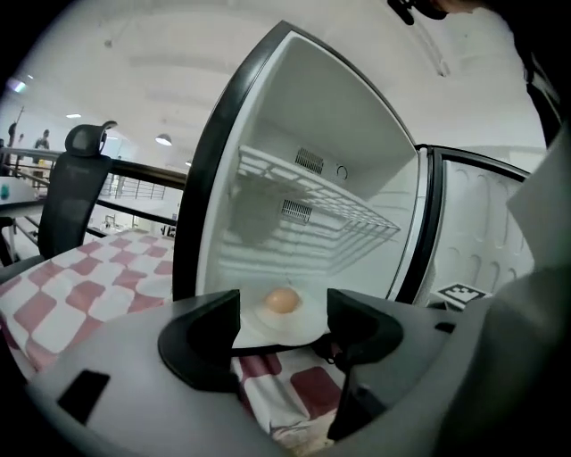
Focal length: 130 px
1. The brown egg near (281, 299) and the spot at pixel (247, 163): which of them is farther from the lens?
The brown egg near (281, 299) is the more distant one.
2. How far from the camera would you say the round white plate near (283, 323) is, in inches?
The depth is 7.1 in.
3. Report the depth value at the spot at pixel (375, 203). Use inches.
Somewhere near 12.8 in.
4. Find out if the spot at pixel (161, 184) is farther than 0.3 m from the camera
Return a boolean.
true
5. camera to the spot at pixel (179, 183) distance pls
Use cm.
I'd estimate 50.4 cm.
